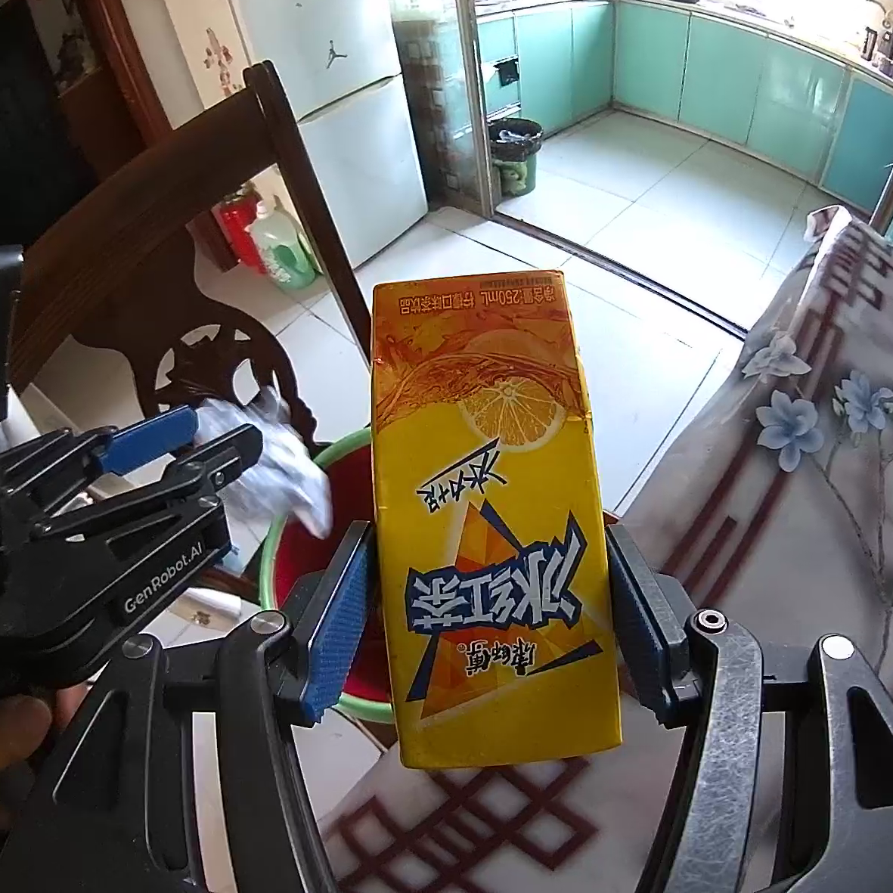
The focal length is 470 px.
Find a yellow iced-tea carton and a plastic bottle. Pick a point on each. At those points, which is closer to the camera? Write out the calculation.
Yellow iced-tea carton: at (495, 597), depth: about 10.2 cm
Plastic bottle: at (277, 236), depth: about 143.8 cm
Comparison: 10.2 < 143.8
Closer: yellow iced-tea carton
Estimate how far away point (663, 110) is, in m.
2.129
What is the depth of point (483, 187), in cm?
164.0
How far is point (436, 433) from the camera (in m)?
0.117
